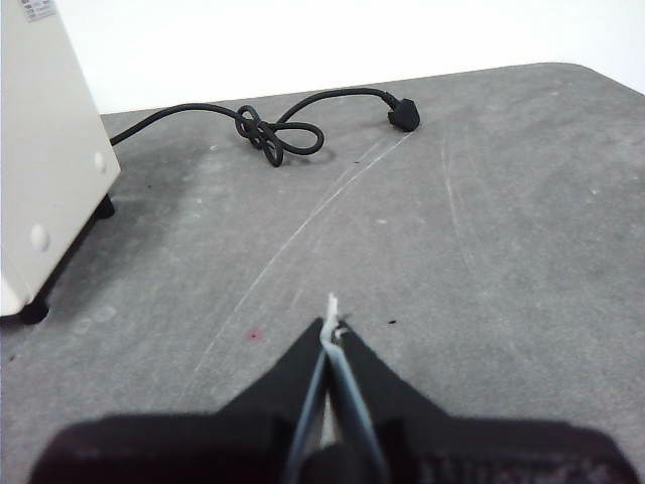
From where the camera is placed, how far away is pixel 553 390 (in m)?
0.239

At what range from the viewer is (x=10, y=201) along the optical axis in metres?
0.282

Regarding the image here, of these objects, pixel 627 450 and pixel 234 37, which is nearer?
pixel 627 450

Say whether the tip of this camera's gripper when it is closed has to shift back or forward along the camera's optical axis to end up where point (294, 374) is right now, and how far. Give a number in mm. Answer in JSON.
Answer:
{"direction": "back", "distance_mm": 41}

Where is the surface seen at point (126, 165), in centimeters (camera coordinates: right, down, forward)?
(-24.1, -8.8, 53.8)

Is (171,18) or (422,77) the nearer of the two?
(171,18)

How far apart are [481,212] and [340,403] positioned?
0.315m

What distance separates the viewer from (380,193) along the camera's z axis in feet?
1.408

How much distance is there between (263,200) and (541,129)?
0.323 m

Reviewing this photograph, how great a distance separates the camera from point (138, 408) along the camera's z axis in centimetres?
25.3

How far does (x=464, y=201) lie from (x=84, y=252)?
33.1 cm

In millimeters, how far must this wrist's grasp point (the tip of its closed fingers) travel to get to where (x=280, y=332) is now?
164

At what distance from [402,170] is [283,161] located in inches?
5.34

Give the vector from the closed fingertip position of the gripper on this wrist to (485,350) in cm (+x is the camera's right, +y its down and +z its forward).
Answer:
(9.0, 3.8, 13.0)

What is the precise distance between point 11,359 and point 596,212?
436 mm

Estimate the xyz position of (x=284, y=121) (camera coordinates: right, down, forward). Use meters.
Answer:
(-0.051, -0.133, 0.508)

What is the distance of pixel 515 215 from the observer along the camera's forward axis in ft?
1.232

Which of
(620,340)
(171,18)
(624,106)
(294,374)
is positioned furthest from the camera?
(171,18)

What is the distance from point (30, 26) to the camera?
0.320 m

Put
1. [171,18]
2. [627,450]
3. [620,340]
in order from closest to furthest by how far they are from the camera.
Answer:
[627,450]
[620,340]
[171,18]

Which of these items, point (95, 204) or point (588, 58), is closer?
point (95, 204)

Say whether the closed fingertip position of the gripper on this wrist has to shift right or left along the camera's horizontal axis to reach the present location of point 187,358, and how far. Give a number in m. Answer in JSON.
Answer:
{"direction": "left", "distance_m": 0.087}

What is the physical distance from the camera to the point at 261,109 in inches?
26.38

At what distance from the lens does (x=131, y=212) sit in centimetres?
44.3

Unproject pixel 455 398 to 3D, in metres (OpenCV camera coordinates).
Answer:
(0.065, 0.083, 0.240)

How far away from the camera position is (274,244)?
0.374 m

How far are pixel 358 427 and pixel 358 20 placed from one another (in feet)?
2.288
